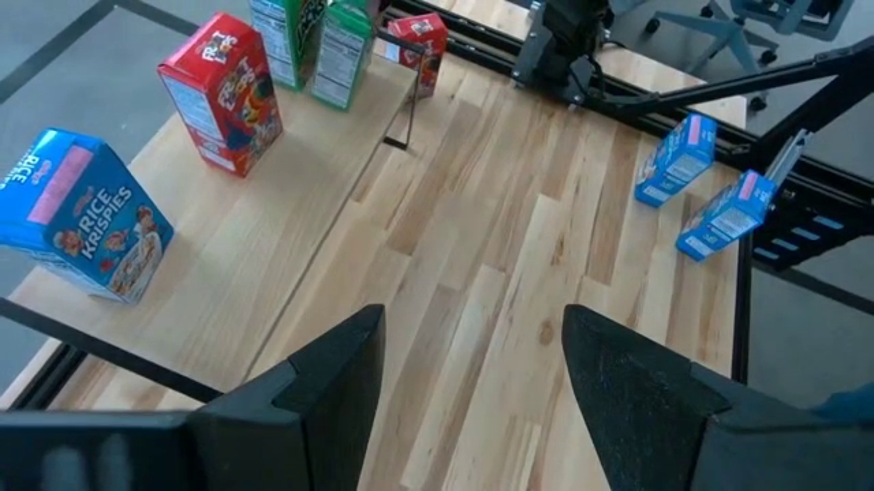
From where the picture was taken, the green cereal box located at column 292, row 53 is about 0.430 meters away.
From the current fingertip position, the red box located at column 216, row 79 is reached by moving 0.177 meters to the left, 0.063 meters up and 0.253 meters forward.
The distance between the lens and the blue cereal box located at column 83, row 220 is 0.285 meters.
In the gripper frame, the vertical correction needed to align with the green cereal box located at column 292, row 53 is 0.088 meters up.
The lateral correction needed for the blue cereal box located at column 83, row 220 is to the left.
